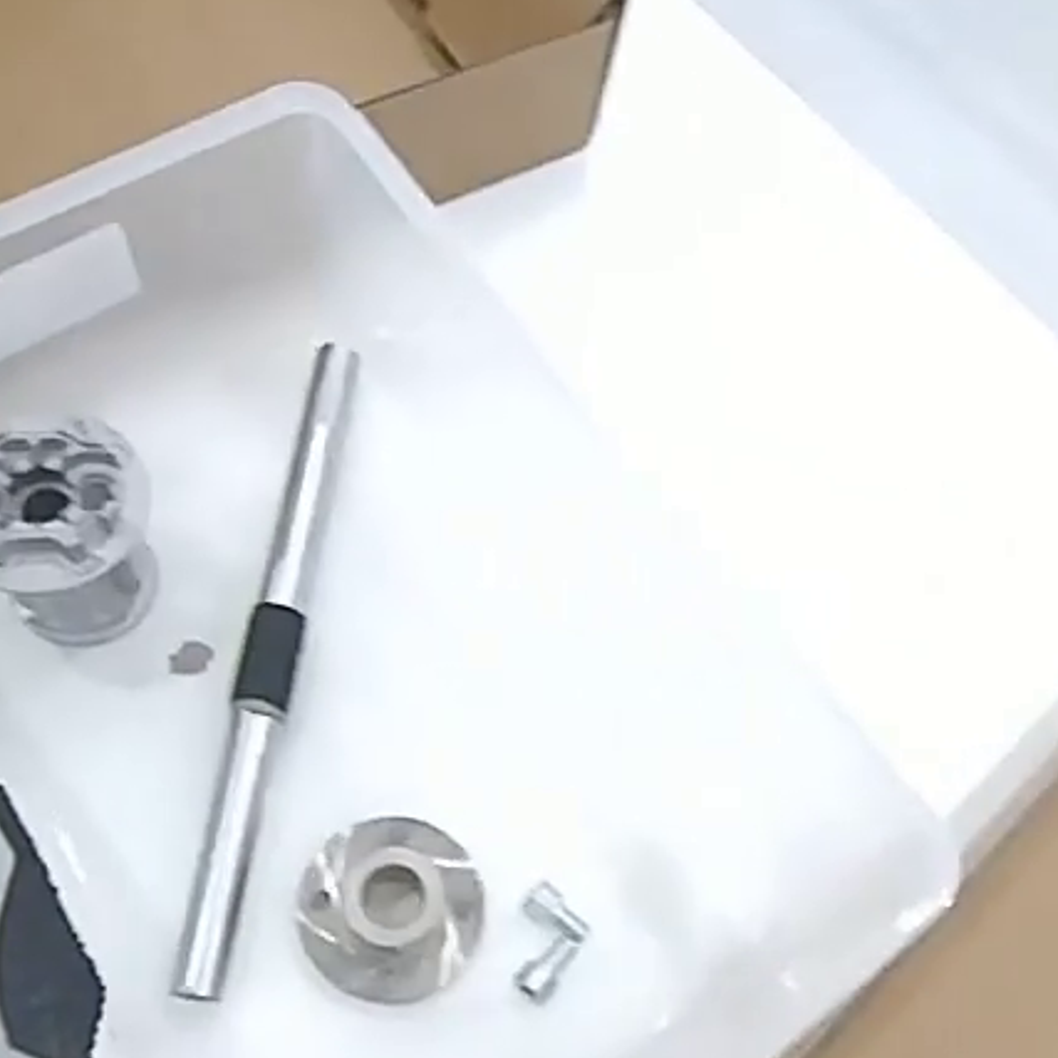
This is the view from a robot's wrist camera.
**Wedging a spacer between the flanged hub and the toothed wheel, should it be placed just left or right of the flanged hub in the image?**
Left.

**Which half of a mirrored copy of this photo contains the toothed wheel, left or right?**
Right.

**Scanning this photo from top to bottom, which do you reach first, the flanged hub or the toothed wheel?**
The toothed wheel.

